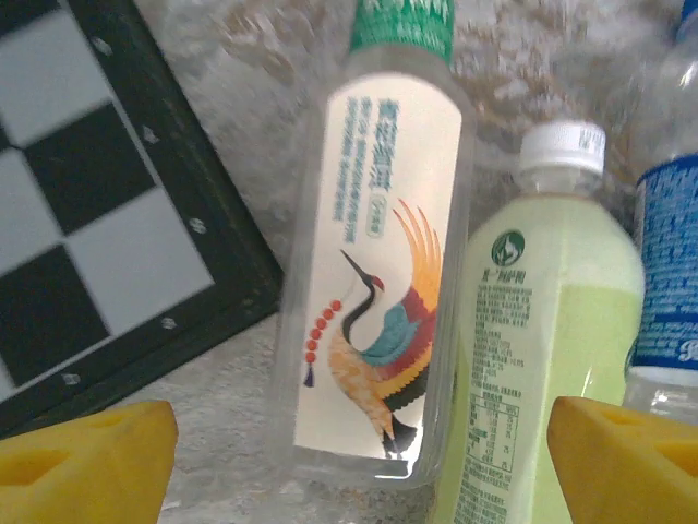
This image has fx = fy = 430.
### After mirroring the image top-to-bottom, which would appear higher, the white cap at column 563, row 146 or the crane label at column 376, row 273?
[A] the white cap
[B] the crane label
B

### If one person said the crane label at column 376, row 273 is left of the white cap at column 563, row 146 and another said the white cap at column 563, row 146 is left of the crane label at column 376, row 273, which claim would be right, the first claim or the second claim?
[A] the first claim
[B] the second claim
A

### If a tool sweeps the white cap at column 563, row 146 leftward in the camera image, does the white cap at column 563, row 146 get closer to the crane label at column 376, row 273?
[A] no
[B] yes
B

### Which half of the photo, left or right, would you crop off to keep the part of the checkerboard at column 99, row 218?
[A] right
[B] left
A

